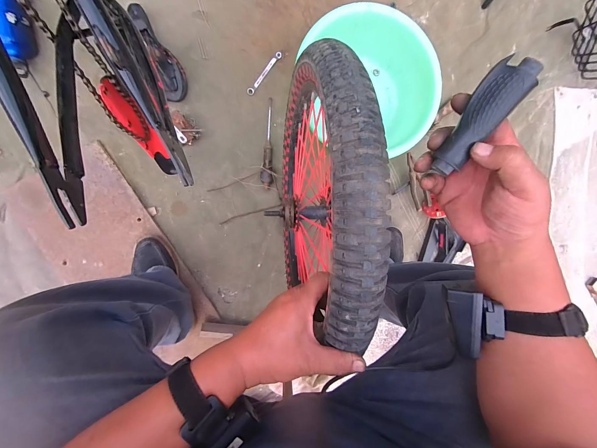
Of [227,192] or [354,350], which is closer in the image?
[354,350]

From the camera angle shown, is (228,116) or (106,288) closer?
(106,288)

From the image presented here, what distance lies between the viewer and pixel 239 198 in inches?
27.17

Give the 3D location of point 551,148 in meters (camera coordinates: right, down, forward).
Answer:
(0.820, -0.244, 0.825)

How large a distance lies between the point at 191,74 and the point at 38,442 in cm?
70.1

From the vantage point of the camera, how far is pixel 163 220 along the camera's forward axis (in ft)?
2.176

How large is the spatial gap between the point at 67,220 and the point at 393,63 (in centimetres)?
76.5

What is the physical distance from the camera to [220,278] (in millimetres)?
700

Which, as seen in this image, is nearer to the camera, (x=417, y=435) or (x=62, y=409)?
(x=62, y=409)

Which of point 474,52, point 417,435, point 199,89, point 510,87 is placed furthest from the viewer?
point 474,52

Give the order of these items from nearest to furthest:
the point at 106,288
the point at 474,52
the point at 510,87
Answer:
the point at 510,87 < the point at 106,288 < the point at 474,52

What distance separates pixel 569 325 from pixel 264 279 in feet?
1.946

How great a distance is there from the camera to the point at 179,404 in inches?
8.65

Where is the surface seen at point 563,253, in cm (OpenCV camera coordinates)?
(86.6, 9.5, 83.2)

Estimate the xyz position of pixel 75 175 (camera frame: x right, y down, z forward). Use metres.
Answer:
(-0.248, -0.054, 0.284)

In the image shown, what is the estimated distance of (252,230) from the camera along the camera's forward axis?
2.270 feet

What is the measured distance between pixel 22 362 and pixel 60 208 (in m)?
0.134

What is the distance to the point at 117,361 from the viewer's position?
0.888ft

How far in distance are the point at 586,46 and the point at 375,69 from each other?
27.14 inches

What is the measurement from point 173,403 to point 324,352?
0.142 m

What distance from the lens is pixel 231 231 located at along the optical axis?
0.691m

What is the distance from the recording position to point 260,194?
0.689 m

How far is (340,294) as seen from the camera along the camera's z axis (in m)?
0.236
